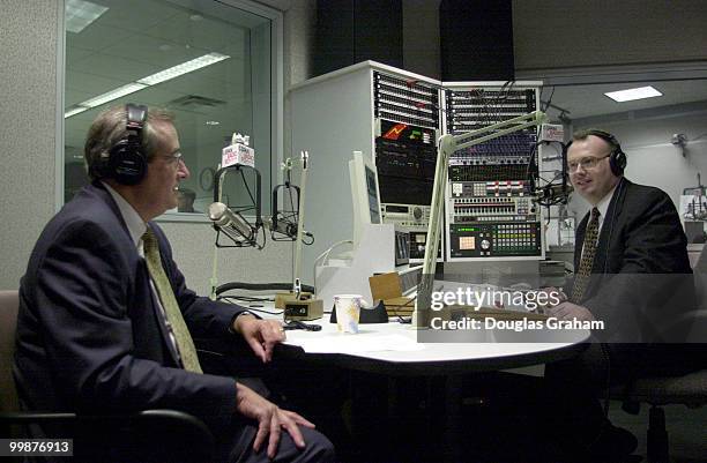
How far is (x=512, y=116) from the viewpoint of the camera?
297 cm

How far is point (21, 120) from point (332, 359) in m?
1.84

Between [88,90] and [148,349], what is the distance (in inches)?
112

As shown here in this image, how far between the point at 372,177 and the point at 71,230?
113cm

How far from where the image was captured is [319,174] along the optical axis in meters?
2.95

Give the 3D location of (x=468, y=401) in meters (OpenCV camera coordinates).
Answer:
(0.44, 0.65, 2.08)

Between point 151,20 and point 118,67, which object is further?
point 118,67

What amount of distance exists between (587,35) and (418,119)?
1.31 m

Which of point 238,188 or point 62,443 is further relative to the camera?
point 238,188

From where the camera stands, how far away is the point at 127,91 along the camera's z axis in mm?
4266

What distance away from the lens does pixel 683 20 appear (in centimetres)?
321

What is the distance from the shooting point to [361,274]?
5.46 feet

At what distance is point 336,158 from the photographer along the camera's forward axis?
9.41 ft

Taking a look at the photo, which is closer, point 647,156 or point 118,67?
point 647,156

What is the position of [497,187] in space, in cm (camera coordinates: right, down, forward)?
(76, -23, 287)

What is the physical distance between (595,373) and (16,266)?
211 centimetres

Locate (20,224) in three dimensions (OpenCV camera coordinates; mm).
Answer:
(-1319, -27, 2150)

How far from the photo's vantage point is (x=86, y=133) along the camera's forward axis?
46.5 inches

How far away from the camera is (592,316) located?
1.50 meters

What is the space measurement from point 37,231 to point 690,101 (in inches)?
137

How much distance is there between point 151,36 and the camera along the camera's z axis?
3.91 meters

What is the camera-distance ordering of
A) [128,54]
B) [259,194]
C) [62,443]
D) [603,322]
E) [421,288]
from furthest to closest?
[128,54] → [259,194] → [603,322] → [421,288] → [62,443]

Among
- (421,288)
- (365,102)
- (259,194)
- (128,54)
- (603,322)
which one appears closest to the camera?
(421,288)
